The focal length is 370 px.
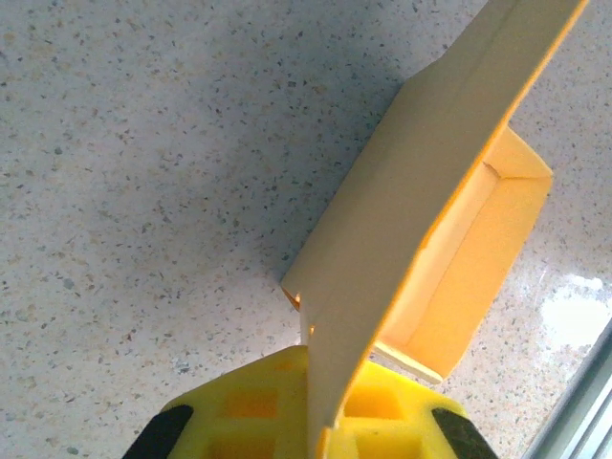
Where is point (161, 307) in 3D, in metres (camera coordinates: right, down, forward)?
(-0.076, 0.041, 0.195)

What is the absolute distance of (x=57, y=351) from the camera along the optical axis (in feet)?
0.588

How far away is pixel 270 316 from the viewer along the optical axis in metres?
0.217

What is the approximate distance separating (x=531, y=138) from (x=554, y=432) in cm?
25.5

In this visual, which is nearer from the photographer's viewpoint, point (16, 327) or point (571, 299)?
point (16, 327)

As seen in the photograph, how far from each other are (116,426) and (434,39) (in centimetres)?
29.5

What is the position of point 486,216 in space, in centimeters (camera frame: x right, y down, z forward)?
(12.0, -0.8, 24.7)

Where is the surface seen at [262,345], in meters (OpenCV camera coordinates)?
(-0.025, 0.068, 0.217)

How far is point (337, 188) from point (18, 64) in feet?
0.542

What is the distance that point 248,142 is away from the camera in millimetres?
203

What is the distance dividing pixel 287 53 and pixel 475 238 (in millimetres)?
166

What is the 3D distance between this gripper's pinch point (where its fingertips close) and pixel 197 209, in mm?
127

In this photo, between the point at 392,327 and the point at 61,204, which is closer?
the point at 61,204

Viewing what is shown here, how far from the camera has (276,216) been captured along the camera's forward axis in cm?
21.3

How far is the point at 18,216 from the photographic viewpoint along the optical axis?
168 mm

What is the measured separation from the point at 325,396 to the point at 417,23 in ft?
0.794

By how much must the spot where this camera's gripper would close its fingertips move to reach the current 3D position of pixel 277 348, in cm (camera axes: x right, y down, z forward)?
(-1.8, 3.7, 12.8)

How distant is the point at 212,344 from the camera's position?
0.677ft

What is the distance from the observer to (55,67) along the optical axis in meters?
0.168

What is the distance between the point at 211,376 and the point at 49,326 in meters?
0.085

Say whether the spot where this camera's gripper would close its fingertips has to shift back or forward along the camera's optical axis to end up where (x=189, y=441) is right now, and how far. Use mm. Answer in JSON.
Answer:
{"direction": "back", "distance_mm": 39}

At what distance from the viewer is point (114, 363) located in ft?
0.620

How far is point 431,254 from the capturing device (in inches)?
9.66

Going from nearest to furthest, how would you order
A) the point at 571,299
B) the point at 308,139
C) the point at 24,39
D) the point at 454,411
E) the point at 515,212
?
the point at 454,411, the point at 24,39, the point at 308,139, the point at 515,212, the point at 571,299

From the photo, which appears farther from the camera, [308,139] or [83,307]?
[308,139]

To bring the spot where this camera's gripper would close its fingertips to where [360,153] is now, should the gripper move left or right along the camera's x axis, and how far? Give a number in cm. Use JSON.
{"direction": "right", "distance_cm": 3.2}

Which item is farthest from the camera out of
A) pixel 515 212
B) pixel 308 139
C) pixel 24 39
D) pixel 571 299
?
pixel 571 299
